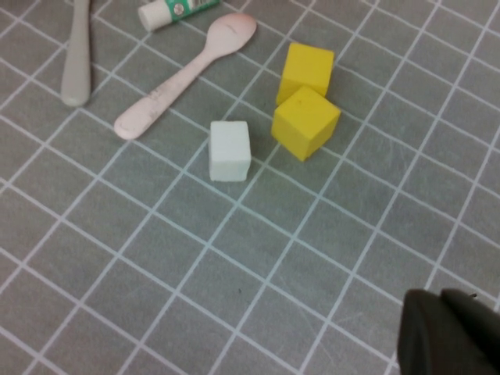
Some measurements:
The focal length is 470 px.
how wide is the white cube seen at (229, 149), more than 6.2 cm? Answer in JSON.
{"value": false}
Estimate the actual length of the white cube seen at (229, 149). In cm, please. Answer in JSON.
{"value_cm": 4.6}
depth of the white cube seen at (229, 149)
In cm, please. Answer in JSON.
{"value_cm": 33.2}
